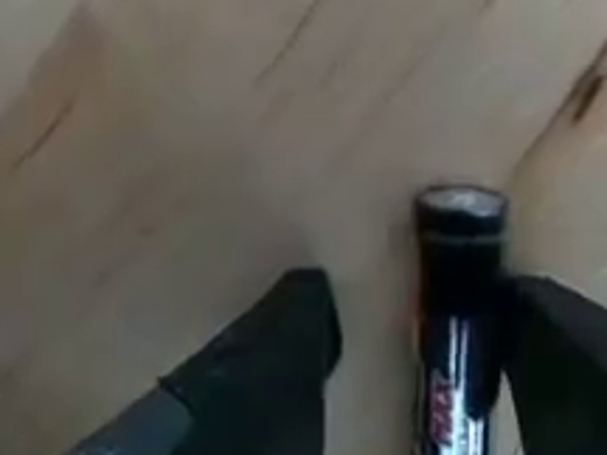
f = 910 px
### Tell me the distance from the viewpoint to point column 26, row 360.
4.4 in.

### Tell me the distance from the viewpoint to point column 465, row 433.
4.2 in.

### Tell me the distance from the viewpoint to point column 577, row 419.
3.3 in.

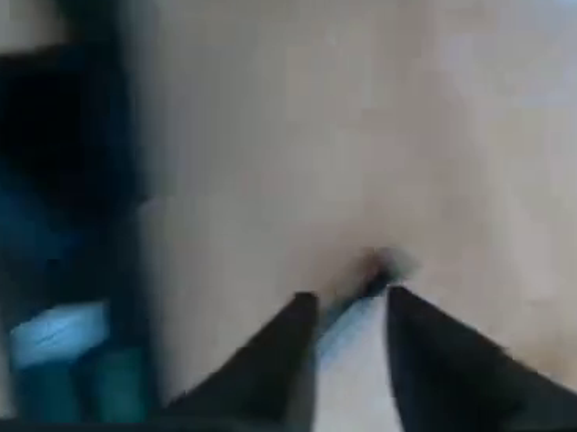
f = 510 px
### Tell me the distance from the viewpoint to point column 496, row 264.
5.8 in.

### Tell me the distance from the viewpoint to point column 395, row 211.
5.6 in.

### Tell me the distance from the viewpoint to point column 7, row 13.
5.2 in.

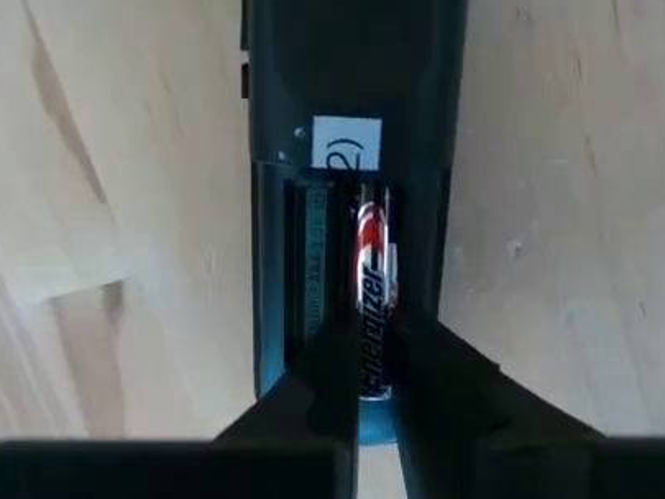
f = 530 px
### Tell me the distance from the viewpoint to point column 184, row 73.
4.3 in.

### Tell me the distance from the viewpoint to point column 15, row 184.
4.9 in.

### Tell me the distance from the viewpoint to point column 89, row 86.
4.5 in.

